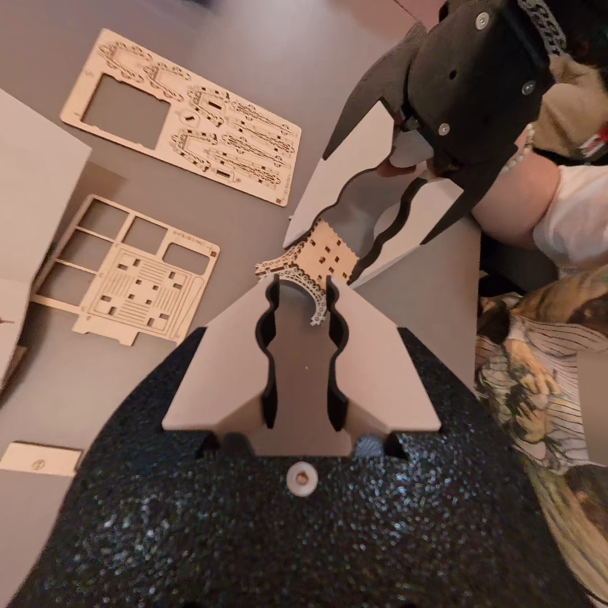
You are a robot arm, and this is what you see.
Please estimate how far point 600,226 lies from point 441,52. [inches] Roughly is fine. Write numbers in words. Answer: Twelve inches
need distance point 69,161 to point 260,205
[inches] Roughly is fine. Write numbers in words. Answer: Five inches
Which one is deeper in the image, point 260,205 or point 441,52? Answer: Point 260,205
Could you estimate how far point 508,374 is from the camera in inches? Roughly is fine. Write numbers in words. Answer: Eleven inches
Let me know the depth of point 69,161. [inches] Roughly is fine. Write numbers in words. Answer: Six inches
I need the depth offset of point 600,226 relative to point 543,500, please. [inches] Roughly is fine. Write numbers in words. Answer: Two inches
